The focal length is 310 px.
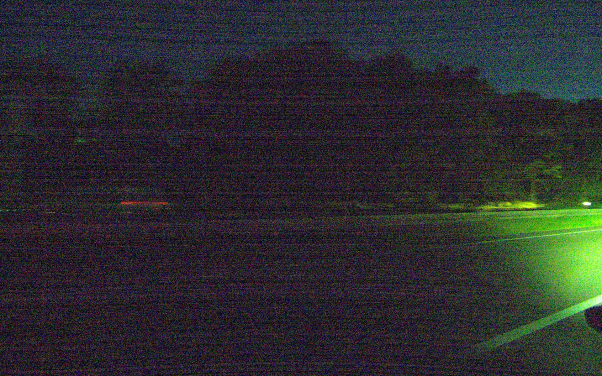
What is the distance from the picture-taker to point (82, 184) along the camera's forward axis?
31.9 m

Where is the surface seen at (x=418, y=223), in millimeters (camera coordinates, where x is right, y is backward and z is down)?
(3562, -9515, 997)

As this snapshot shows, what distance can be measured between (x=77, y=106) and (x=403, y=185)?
7226 centimetres

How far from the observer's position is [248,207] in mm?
29479

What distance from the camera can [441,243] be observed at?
8.86 meters

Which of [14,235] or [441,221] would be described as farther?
[441,221]

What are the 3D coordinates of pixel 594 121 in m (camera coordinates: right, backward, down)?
(52.79, -55.94, -12.07)

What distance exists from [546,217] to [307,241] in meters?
12.8

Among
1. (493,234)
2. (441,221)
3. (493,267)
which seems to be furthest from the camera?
(493,234)

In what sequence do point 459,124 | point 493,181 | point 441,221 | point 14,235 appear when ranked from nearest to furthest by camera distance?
1. point 14,235
2. point 441,221
3. point 459,124
4. point 493,181

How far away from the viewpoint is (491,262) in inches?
264

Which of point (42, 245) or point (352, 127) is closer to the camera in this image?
point (42, 245)

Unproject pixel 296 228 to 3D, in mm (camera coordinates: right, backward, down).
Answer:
(-174, -7348, 867)

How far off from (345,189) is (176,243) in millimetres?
30260

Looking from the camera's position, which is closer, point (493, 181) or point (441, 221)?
point (441, 221)

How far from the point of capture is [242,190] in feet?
114

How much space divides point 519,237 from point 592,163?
51.7 meters

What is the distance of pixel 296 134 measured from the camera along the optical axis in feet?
119

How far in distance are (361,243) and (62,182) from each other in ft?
119

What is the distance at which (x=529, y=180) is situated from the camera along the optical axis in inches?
1973

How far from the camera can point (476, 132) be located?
36.3 metres

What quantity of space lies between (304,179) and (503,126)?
1389 inches

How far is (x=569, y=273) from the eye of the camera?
236 inches
